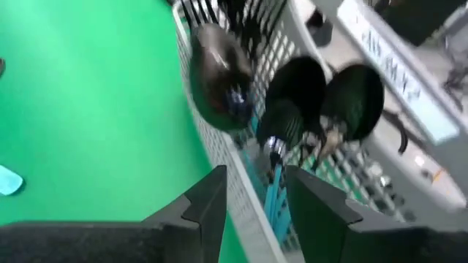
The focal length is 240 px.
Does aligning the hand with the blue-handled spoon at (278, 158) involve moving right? yes
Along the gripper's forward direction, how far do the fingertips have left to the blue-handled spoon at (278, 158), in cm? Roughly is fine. around 4 centimeters
